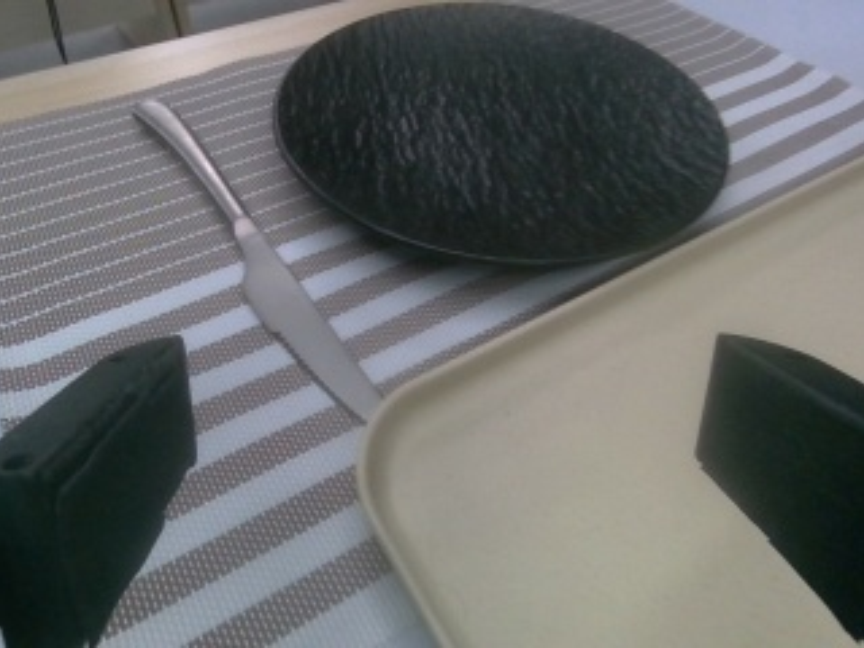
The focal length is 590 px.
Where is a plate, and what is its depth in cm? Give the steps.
Pixel: (498, 122)
Opposite edges: (276, 133), (727, 133)
Apparent size = 727 - 276 = 451 px
True size ≈ 20.5 cm
Distance from the camera = focal length * true size / apparent size = 590 * 20.5 / 451 = 26.8 cm
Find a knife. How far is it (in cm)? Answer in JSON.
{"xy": [263, 276], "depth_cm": 23.0}
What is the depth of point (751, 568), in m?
0.168
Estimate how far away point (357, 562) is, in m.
0.168
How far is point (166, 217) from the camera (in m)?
0.255
